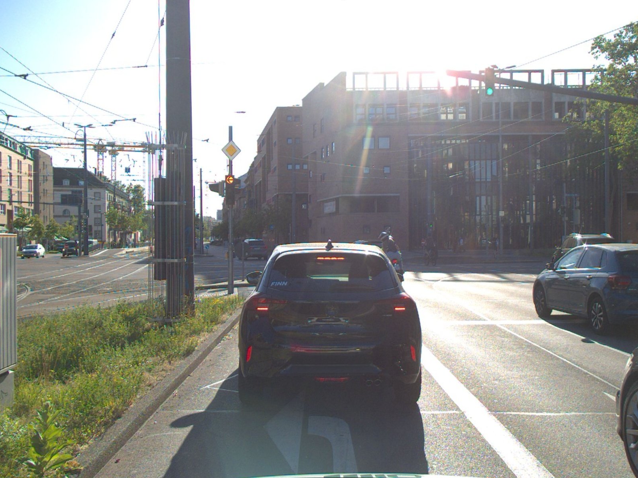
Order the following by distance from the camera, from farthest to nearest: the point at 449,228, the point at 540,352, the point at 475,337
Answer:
the point at 449,228
the point at 475,337
the point at 540,352

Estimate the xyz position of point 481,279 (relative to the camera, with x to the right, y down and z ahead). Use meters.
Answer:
(6.38, 1.51, 25.04)

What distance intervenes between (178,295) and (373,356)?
6.09 meters

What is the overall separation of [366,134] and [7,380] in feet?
234

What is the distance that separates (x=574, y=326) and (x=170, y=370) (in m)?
7.46

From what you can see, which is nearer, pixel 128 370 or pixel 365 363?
pixel 365 363

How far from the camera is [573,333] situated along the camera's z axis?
10451 millimetres

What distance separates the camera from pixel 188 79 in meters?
11.3

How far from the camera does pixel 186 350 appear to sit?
813 cm

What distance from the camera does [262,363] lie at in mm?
5560

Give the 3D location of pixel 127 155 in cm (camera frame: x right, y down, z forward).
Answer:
(-1170, -487, 3980)

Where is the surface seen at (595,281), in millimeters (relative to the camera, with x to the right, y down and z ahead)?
(4624, 681, 10615)

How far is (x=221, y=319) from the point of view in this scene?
11080 mm

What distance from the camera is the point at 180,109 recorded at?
11.1 m

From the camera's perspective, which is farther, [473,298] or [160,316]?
[473,298]

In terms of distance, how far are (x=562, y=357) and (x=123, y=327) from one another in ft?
21.3

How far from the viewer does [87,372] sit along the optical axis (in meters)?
6.64

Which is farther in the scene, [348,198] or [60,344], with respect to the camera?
[348,198]

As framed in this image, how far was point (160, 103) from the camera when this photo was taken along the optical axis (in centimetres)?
1085

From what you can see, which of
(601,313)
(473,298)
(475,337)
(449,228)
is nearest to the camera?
(475,337)

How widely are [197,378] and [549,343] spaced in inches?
209

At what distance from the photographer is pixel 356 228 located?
74.9 metres

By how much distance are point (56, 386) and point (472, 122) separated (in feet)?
242
